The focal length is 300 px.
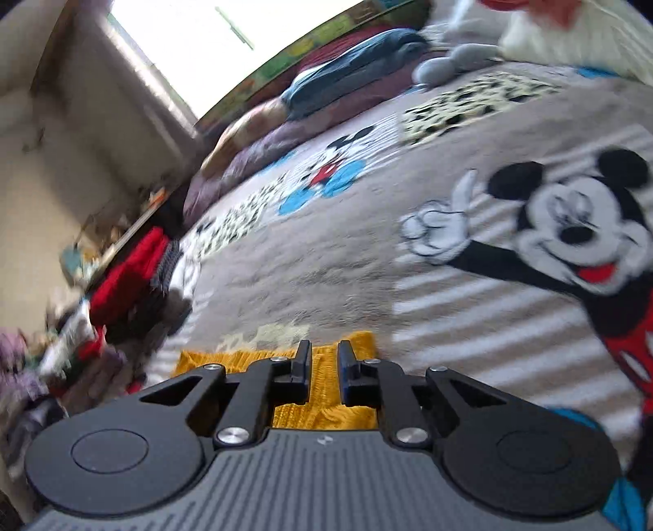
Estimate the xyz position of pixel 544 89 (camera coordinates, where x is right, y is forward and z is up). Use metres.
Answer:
(0.316, 0.285, 0.265)

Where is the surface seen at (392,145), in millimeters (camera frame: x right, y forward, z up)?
(110, 443, 205)

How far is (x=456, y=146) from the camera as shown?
318 mm

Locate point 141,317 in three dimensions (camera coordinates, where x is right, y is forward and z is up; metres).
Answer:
(-0.332, 0.486, -0.077)

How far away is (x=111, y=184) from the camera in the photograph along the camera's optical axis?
6.098 ft

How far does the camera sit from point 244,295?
14.46 inches

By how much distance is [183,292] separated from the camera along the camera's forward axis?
500 millimetres

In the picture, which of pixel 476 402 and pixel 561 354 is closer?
pixel 476 402

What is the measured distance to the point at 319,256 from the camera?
1.055 feet

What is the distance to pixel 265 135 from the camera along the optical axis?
3.656 ft

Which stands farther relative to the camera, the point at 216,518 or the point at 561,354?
the point at 561,354

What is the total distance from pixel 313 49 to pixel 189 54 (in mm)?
776

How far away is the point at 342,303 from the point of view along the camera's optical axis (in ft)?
0.81

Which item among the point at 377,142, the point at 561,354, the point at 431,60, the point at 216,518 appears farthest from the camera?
the point at 431,60

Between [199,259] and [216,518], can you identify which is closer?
[216,518]

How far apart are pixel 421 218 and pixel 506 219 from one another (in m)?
0.08

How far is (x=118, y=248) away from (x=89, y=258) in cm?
55.6

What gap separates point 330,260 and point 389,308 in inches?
4.21

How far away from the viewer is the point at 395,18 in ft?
3.20

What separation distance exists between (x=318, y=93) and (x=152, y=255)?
801 millimetres

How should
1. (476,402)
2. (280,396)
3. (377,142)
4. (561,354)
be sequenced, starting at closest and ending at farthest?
(476,402) → (280,396) → (561,354) → (377,142)

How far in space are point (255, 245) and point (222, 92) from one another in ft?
4.88

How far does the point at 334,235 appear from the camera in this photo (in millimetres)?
335
